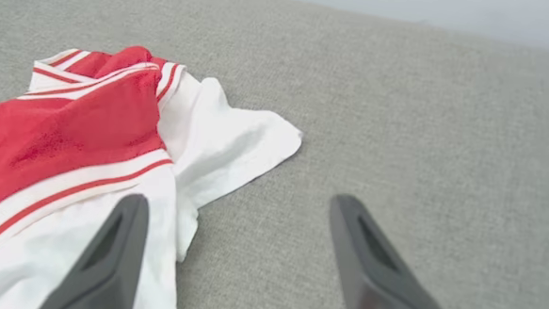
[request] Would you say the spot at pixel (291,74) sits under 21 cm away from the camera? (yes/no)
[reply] No
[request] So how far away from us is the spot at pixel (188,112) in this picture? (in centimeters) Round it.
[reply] 29 cm
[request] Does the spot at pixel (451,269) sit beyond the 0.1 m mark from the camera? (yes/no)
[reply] Yes
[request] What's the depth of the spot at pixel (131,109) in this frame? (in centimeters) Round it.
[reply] 26 cm
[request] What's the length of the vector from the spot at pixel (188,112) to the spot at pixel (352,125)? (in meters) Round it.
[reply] 0.11 m
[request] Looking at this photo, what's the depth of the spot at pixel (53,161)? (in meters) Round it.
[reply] 0.23 m
